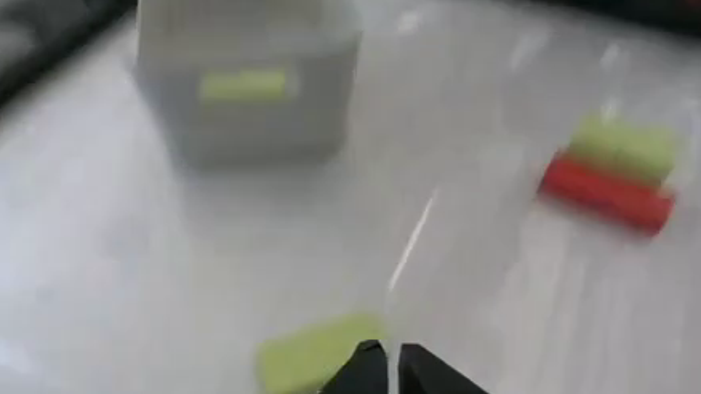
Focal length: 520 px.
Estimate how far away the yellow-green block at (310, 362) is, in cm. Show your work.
True span ≈ 6.5 cm
Opposite edges: (258, 382), (384, 334)
Span in pixels = √((384 - 258)² + (382 - 334)²) = 135 px
Distance = focal length × true span / span in pixels = 520 × 6.5 / 135 = 25.0 cm
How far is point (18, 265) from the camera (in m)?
0.287
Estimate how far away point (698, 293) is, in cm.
27.7
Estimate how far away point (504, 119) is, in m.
0.355
